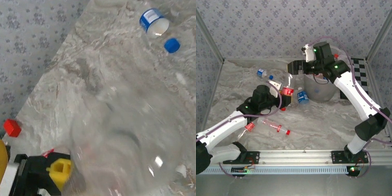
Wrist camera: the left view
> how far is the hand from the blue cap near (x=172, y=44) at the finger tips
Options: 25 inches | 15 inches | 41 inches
15 inches
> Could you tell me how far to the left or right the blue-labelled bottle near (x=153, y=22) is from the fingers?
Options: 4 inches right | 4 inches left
4 inches right
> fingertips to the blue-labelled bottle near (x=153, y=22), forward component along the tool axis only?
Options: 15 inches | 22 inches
15 inches
